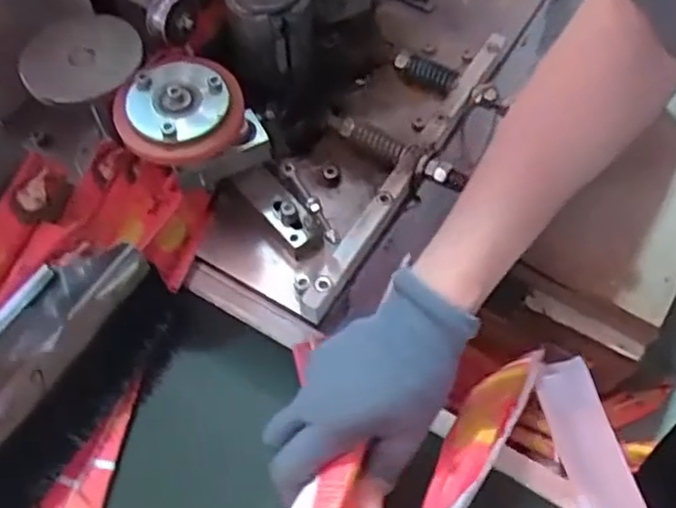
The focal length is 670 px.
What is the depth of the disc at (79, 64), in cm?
47.8
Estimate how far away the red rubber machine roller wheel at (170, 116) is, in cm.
45.5
